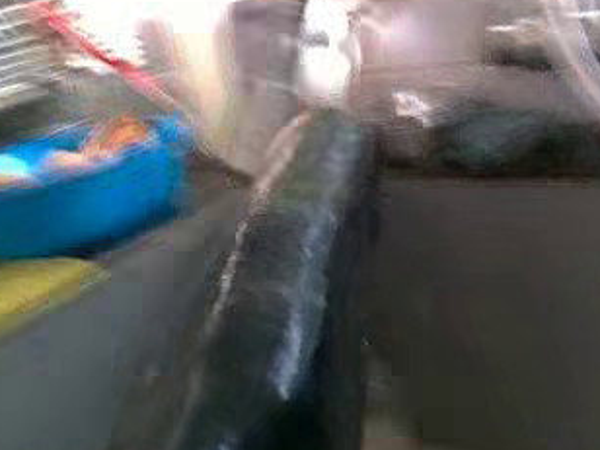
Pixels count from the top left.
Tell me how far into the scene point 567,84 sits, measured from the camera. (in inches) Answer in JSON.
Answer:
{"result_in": 16.5}
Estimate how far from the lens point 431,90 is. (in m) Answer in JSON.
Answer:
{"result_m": 0.517}
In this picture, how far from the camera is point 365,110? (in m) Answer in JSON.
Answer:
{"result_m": 0.525}
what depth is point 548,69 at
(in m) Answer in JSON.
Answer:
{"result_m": 0.428}
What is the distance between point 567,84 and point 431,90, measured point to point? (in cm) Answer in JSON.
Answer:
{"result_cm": 11.6}
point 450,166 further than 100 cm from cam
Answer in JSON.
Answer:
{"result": false}
